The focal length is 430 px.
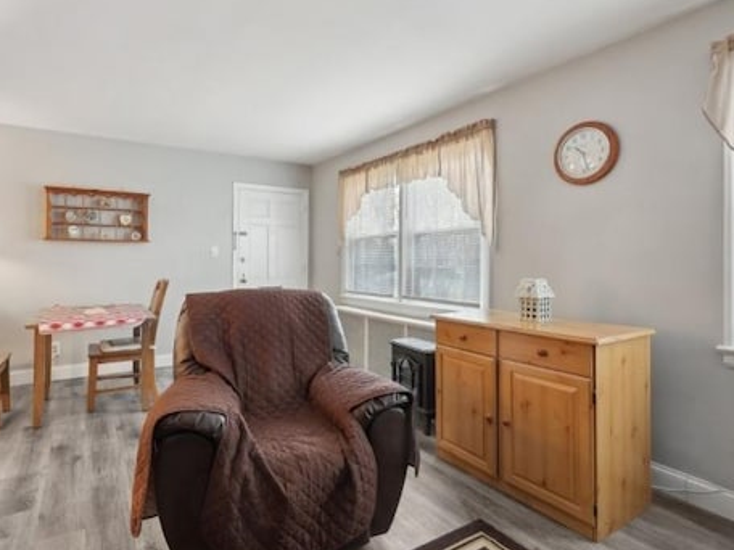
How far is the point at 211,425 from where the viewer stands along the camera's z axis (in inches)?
56.8

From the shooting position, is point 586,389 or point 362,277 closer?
point 586,389

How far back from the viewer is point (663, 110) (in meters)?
2.28

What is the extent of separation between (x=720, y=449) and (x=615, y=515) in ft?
2.00

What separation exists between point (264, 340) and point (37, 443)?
1.81 metres

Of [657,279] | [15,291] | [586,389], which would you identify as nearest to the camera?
[586,389]

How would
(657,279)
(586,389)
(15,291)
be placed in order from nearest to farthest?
(586,389)
(657,279)
(15,291)

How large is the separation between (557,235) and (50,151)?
4386 millimetres

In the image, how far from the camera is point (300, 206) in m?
5.35

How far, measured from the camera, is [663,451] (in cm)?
233

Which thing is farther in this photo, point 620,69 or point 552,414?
point 620,69

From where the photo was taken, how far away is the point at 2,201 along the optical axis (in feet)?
12.0

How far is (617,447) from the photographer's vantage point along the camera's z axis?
2008 millimetres

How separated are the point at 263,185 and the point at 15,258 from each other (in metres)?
2.54

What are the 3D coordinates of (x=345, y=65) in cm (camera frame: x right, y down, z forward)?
(-14, -130, 262)

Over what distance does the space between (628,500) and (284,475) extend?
156 cm

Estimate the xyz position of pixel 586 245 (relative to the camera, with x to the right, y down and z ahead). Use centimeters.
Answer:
(126, -18, 262)

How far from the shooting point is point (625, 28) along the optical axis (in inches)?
90.0

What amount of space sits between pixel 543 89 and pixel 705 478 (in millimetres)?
2256

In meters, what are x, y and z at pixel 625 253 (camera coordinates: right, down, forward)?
(1.38, -0.12, 2.45)

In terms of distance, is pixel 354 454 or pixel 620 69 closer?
pixel 354 454

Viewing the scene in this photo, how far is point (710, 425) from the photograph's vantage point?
2.17 metres

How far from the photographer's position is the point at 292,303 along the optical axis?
2226 millimetres
